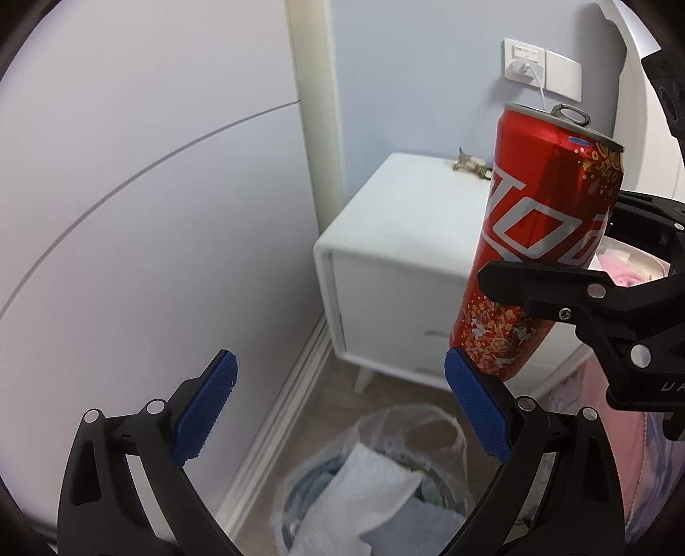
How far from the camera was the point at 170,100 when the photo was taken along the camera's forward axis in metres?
0.206

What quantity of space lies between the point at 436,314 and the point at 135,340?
0.364m

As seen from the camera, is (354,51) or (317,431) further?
(317,431)

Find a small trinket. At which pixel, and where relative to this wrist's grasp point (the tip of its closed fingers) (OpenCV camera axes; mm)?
(471,165), offset (243, -241, 275)

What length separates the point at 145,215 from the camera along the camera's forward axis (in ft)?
0.761

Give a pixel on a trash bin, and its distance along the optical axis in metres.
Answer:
[377, 483], 0.271 metres

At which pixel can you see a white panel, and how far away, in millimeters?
(129, 214), 211 millimeters

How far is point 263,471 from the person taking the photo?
19.04 inches

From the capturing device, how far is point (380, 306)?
0.329 m

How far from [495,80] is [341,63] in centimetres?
31.4

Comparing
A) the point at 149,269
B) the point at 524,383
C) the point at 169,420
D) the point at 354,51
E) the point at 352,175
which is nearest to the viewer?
the point at 169,420

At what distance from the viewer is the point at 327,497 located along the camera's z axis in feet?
0.932

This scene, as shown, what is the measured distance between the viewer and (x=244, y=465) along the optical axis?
47.8cm

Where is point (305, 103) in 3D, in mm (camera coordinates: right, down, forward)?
(-71, -377, 478)

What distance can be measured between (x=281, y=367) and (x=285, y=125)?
527 millimetres

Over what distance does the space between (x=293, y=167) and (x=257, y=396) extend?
1.592 ft

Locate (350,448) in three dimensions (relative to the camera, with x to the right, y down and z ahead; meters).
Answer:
(0.017, 0.224, 0.298)

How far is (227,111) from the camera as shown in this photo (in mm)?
290

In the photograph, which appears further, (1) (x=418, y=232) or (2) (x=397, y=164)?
(2) (x=397, y=164)

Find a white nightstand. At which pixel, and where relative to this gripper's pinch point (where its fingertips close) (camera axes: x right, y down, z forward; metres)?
(394,240), offset (0.058, -0.074, 0.133)

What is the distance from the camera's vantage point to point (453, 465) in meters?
0.487
